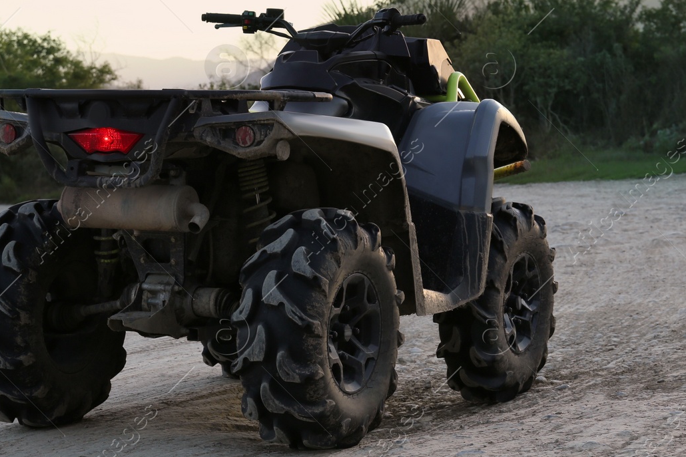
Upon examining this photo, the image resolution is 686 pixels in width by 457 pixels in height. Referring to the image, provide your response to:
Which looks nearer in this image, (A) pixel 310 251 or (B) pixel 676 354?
(A) pixel 310 251

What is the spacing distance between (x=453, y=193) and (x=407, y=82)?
1.10 meters

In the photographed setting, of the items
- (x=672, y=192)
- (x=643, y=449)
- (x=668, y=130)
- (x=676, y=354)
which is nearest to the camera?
(x=643, y=449)

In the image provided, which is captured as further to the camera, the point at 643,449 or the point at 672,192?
the point at 672,192

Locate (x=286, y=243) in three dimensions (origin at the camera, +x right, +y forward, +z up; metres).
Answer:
(-0.24, 8.82, -0.07)

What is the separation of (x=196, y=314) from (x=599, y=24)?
159 ft

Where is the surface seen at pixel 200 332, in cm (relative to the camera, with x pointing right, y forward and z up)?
(-72, 1038, -52)

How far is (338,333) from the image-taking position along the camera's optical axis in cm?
944

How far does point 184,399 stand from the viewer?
12642 mm

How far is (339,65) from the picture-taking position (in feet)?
36.3

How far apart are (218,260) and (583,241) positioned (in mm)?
15019

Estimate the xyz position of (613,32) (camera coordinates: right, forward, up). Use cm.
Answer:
(753, 5709, 546)

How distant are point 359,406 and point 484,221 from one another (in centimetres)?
203

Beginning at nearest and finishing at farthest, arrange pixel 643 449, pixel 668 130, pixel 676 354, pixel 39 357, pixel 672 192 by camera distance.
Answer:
pixel 643 449 < pixel 39 357 < pixel 676 354 < pixel 672 192 < pixel 668 130

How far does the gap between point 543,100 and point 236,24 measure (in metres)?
43.2

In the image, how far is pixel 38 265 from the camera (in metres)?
10.3

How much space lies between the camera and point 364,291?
9520 mm

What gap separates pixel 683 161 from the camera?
4230 cm

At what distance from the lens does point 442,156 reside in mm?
11218

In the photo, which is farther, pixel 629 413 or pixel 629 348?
pixel 629 348

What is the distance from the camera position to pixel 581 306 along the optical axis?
57.2 ft

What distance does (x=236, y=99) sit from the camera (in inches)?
356

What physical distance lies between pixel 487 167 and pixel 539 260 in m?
1.37
